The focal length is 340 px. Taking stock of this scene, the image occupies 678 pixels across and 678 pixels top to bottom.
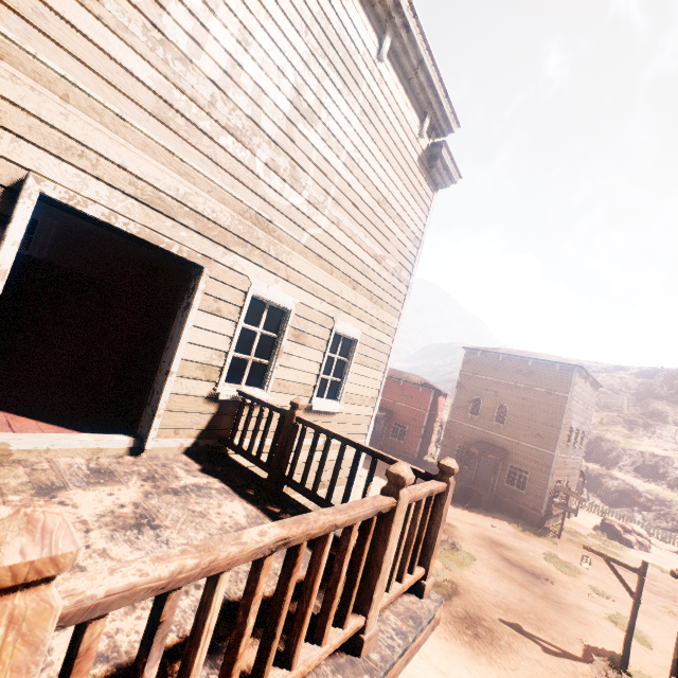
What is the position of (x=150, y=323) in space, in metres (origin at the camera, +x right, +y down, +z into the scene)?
(-2.77, -0.23, 4.99)

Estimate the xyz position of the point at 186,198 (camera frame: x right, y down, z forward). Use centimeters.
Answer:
(-173, -159, 385)

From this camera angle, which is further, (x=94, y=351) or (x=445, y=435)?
(x=445, y=435)

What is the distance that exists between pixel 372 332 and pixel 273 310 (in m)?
4.58

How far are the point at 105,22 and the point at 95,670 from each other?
4681 mm

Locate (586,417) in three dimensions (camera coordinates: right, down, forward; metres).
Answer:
(19.51, 6.22, 26.73)

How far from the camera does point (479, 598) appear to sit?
12.2 m

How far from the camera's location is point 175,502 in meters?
3.13

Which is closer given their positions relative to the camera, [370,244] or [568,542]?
[370,244]

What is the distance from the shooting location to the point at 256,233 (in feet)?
15.3

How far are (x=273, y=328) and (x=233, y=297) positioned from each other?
620cm

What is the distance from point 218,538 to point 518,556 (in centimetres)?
2098

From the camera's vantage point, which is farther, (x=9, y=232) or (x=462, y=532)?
(x=462, y=532)

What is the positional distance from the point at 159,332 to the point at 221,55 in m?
3.49

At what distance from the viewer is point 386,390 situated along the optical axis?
31359 millimetres

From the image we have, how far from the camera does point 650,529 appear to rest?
28.6 metres

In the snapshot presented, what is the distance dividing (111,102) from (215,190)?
3.94 feet

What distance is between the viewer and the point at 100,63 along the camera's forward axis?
306 cm

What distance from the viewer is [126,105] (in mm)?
3270

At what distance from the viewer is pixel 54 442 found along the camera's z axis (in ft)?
10.8

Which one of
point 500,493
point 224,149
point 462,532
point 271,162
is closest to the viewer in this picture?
point 224,149

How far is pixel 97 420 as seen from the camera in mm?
4359

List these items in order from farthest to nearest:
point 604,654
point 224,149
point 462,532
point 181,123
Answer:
point 462,532
point 604,654
point 224,149
point 181,123
